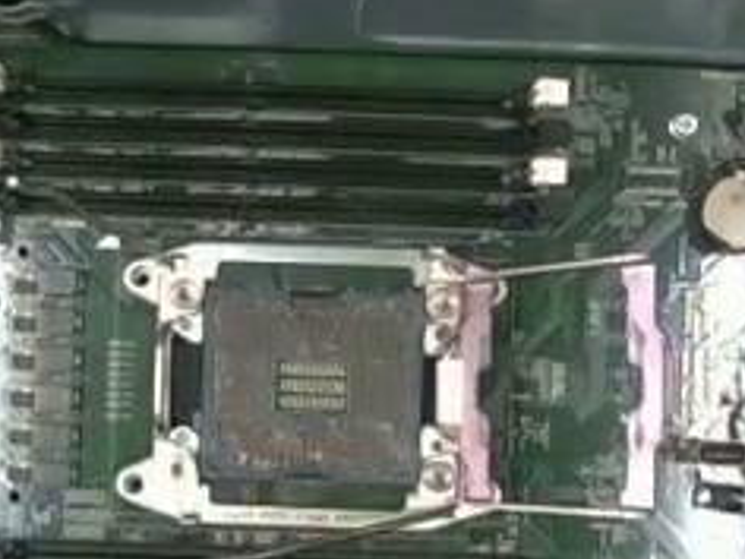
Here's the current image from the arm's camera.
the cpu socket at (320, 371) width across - 8.7 centimetres
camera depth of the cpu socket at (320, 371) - 33.9 centimetres
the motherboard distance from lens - 34.1 centimetres
